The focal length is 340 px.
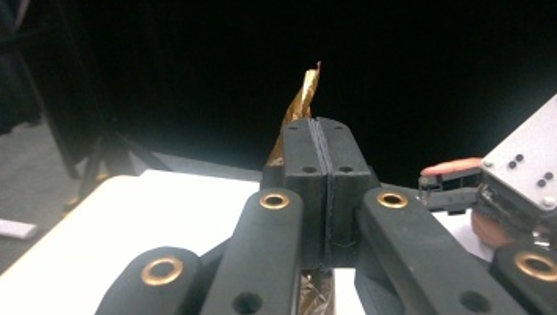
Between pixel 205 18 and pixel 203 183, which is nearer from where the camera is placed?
pixel 203 183

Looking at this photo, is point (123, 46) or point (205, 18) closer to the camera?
point (205, 18)

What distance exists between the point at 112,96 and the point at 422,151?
1.118m

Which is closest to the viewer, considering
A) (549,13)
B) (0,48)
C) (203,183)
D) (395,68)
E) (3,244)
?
(203,183)

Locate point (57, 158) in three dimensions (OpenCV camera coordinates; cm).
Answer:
(-116.0, 0.4, 182.9)

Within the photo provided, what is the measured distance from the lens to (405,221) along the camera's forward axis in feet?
0.224

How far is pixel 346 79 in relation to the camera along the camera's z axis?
91.3cm

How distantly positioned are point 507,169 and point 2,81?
2.438 m

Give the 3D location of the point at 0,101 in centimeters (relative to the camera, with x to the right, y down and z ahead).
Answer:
(-155.2, -31.3, 195.7)

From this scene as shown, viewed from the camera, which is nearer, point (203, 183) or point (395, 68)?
point (203, 183)

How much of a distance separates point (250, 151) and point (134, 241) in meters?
0.760

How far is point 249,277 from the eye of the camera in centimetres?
5.4

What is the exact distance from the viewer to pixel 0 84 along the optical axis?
1937 mm

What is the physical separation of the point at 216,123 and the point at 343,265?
111.0 centimetres

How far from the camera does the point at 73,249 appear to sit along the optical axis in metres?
0.412

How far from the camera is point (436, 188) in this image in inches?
12.64

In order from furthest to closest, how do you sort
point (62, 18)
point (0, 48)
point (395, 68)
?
point (62, 18), point (0, 48), point (395, 68)

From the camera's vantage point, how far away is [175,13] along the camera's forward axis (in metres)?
1.023

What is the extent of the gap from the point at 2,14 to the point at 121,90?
3.794 ft

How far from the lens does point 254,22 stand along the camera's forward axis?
0.941 metres

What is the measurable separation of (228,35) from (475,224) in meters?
0.849

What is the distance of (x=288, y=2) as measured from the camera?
34.50 inches

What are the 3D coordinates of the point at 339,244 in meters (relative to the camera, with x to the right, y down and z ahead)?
(0.016, 0.023, 0.088)
